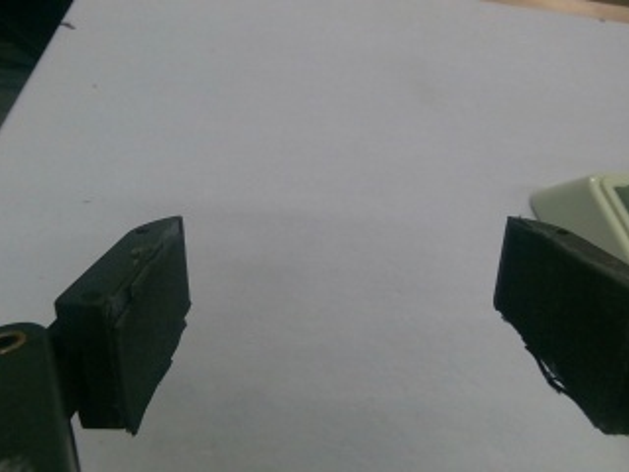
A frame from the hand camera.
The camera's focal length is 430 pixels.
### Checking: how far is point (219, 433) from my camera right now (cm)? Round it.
~12 cm.

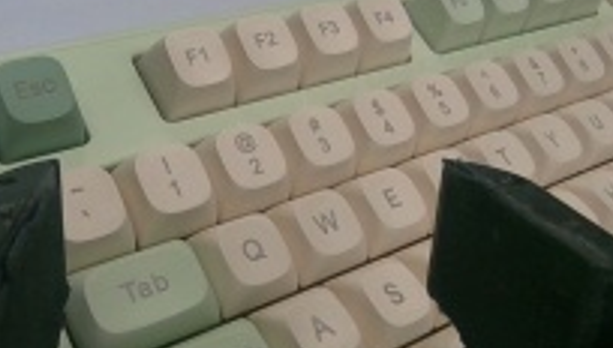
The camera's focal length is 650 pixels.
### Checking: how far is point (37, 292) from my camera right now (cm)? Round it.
~8 cm.

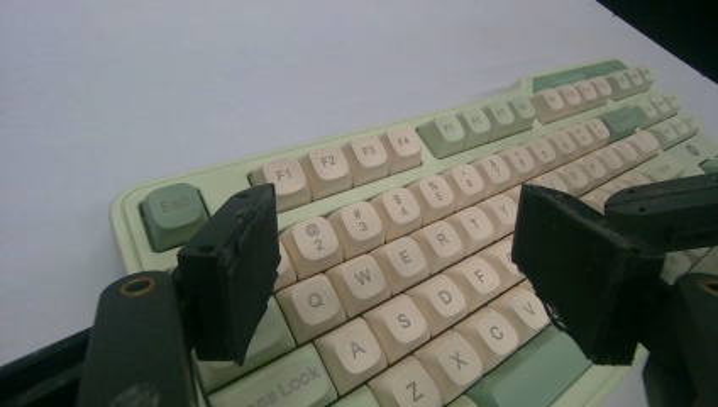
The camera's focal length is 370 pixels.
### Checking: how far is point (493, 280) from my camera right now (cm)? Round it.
~14 cm.

